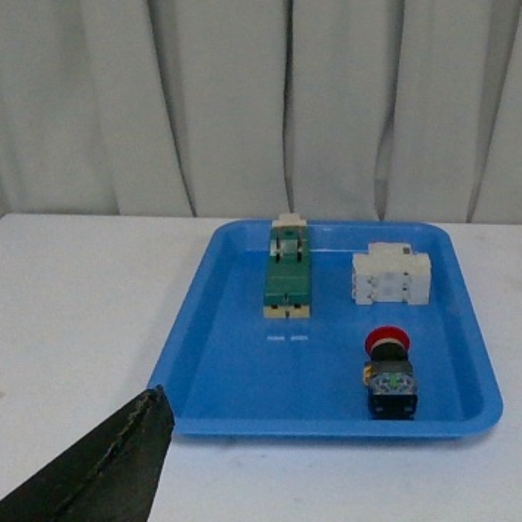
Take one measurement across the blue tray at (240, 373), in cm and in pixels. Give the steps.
True size ≈ 25.7 cm
Opposite edges: (174, 327), (480, 331)
Apparent size = √((480 - 174)² + (331 - 327)²) = 306 px
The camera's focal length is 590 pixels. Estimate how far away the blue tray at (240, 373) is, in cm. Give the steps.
Distance from the camera = focal length × true size / apparent size = 590 × 25.7 / 306 = 49.6 cm
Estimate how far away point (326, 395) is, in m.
0.47
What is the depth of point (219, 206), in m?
0.73
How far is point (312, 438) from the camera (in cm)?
43.4
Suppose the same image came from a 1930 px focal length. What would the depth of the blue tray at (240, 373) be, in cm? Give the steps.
Distance from the camera = focal length × true size / apparent size = 1930 × 25.7 / 306 = 162.1 cm
